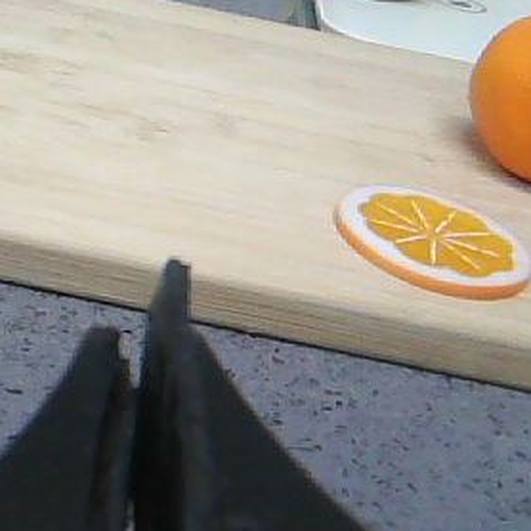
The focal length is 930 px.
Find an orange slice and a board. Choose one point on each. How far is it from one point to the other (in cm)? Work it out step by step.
Orange slice: pixel (424, 237), depth ~ 28.1 cm
Board: pixel (50, 132), depth ~ 30.8 cm
Difference across the image ~ 12.0 cm
Depth difference = 30.8 - 28.1 = 2.7 cm
Distance = sqrt(difference across the image**2 + depth difference**2) = sqrt(12.0**2 + 2.7**2) = 12.3 cm
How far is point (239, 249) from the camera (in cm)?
26.5
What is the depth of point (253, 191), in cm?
29.6
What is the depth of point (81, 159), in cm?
29.4
